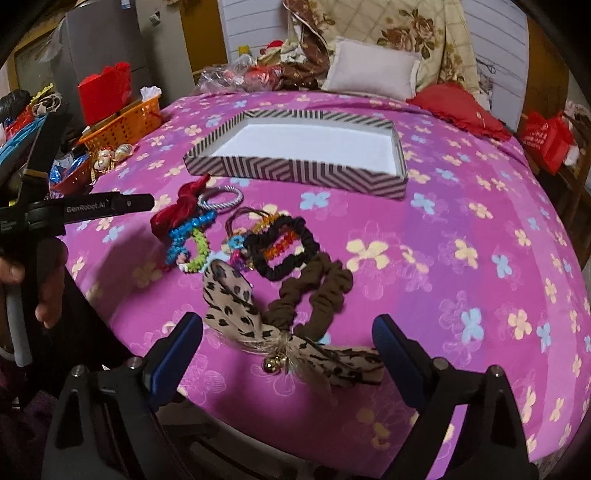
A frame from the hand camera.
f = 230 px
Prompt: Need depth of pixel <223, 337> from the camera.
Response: 6.7 in

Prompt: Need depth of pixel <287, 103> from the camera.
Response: 22.6 in

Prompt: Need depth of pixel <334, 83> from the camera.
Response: 30.3 in

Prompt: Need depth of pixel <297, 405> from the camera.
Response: 5.3 in

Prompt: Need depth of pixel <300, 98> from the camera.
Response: 23.8 in

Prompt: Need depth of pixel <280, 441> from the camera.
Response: 4.6 in

